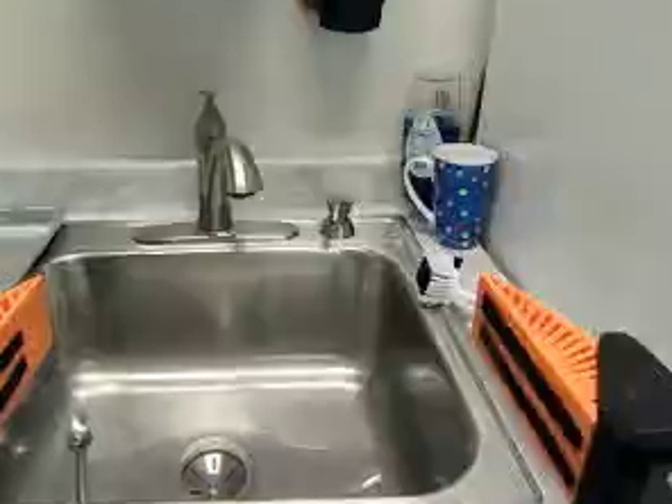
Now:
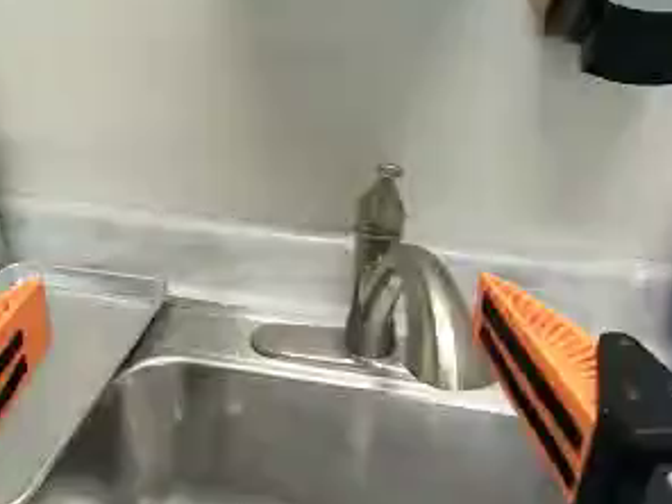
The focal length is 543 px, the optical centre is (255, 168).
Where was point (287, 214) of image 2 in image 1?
[151, 149]
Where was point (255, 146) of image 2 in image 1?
[122, 99]
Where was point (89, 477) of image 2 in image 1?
hidden
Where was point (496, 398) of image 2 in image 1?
[297, 243]
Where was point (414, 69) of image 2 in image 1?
[226, 35]
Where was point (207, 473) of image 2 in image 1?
[110, 337]
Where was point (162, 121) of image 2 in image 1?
[48, 86]
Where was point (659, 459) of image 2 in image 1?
on the gripper
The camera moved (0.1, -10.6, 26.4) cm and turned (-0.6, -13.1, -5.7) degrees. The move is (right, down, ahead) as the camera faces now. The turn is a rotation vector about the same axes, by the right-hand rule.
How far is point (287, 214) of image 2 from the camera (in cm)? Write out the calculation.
Same point in image 1: (151, 149)
Lens distortion: small
Without the rotation = (151, 149) rotated by (0.6, 13.1, 5.7) degrees = (279, 140)
Parallax in y = 140 - 214 = -74 px
Pixels from centre = 140 - 168 = -28 px
Depth = (focal length × move down - pixels from centre × move ahead) / parallax = (543 × (-10.6) - (-28) × 26.4) / (-74) = (-5755.8 - (-739.2)) / (-74) = -5016.6 / (-74) = 67.8 cm
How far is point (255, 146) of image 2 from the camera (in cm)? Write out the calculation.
Same point in image 1: (122, 99)
Lens distortion: small
Without the rotation = (122, 99) rotated by (0.6, 13.1, 5.7) degrees = (256, 89)
Parallax in y = 89 - 146 = -57 px
Pixels from centre = 89 - 168 = -79 px
Depth = (focal length × move down - pixels from centre × move ahead) / parallax = (543 × (-10.6) - (-79) × 26.4) / (-57) = (-5755.8 - (-2085.6)) / (-57) = -3670.2 / (-57) = 64.4 cm
